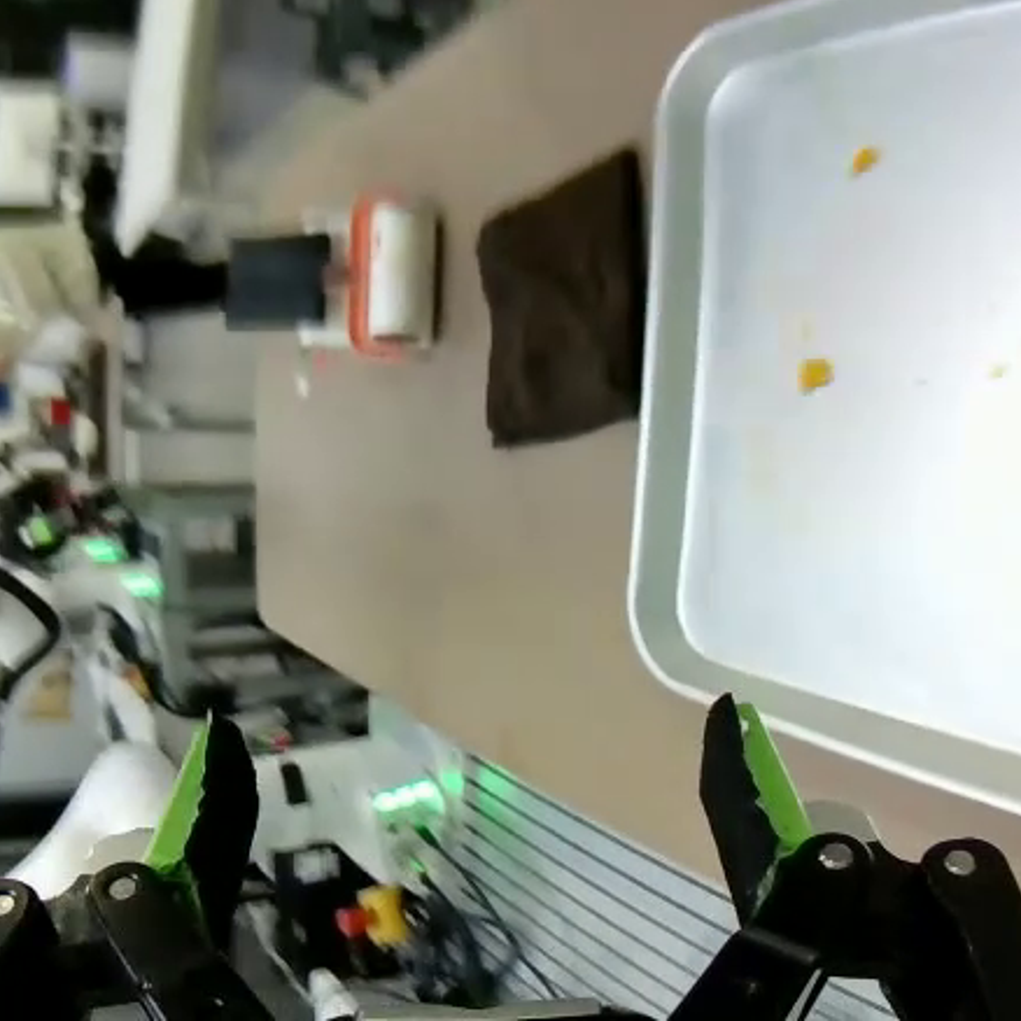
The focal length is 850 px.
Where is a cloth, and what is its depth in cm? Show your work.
Pixel: (565, 252)
Edge pixels: (558, 184), (573, 433)
Span in the image = sqrt((573 - 558)^2 + (433 - 184)^2) = 249 px
Physical span: about 16.8 cm
Depth = focal length * physical span / span in the image = 850 * 16.8 / 249 = 57.3 cm
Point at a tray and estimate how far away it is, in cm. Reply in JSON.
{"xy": [917, 553], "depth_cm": 33.8}
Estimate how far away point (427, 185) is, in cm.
71.6
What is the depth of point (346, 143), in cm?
86.6
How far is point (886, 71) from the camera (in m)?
0.337
